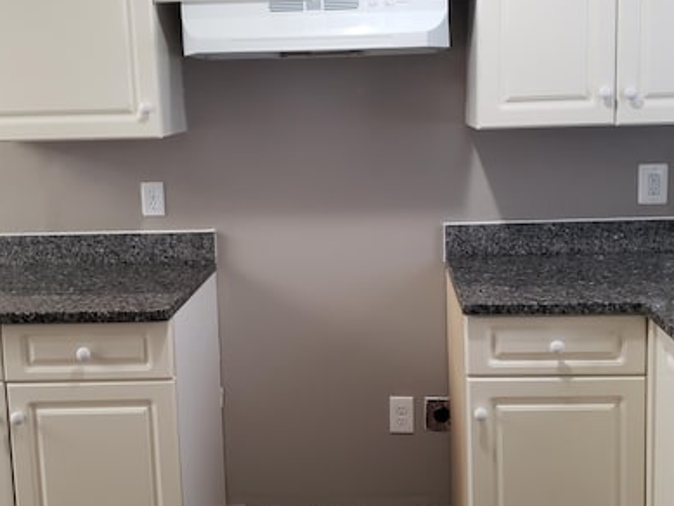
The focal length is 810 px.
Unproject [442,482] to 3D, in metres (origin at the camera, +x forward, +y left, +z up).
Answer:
(2.72, -0.35, -0.76)

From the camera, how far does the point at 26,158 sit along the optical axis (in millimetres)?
2584

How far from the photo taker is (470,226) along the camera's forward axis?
8.32 feet

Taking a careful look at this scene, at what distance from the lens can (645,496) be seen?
6.67 ft

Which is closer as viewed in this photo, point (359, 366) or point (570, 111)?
point (570, 111)

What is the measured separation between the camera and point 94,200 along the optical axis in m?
2.59

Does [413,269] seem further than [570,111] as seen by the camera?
Yes

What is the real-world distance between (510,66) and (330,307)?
3.16 feet

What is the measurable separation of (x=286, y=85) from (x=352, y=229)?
0.50 metres

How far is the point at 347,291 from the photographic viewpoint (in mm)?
2611

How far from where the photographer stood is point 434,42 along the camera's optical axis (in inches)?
82.3

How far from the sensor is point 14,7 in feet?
7.06

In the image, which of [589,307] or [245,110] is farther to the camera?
[245,110]

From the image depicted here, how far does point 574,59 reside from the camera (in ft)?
6.91

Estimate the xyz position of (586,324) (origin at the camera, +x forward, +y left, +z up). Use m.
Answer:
(1.98, -0.61, -0.17)

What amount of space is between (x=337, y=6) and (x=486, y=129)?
0.54 meters

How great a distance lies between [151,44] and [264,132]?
497 mm

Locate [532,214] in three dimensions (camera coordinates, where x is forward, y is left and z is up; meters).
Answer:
(2.53, -0.61, 0.12)

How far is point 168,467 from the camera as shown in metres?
2.11

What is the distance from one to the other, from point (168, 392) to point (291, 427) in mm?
722

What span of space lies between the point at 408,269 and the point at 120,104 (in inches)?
39.9
